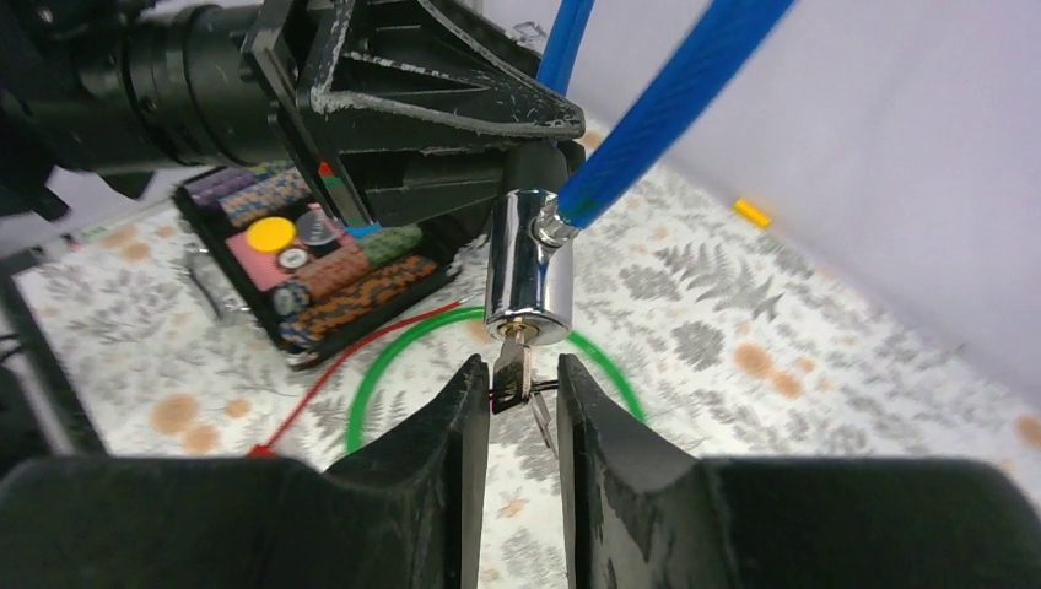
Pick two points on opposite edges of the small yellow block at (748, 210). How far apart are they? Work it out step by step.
Physical span ≈ 5.2 cm
Opposite edges: (735, 202), (768, 224)
Apparent span = √((768 − 735)² + (224 − 202)²) = 40 px
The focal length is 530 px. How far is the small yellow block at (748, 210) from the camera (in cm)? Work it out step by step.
Distance from the camera = focal length × physical span ÷ apparent span = 530 × 5.2 ÷ 40 = 68.9 cm
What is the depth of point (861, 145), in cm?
55.9
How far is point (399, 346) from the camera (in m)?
0.538
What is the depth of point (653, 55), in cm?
67.9
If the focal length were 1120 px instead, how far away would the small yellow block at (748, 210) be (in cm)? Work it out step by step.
Distance from the camera = focal length × physical span ÷ apparent span = 1120 × 5.2 ÷ 40 = 145.6 cm
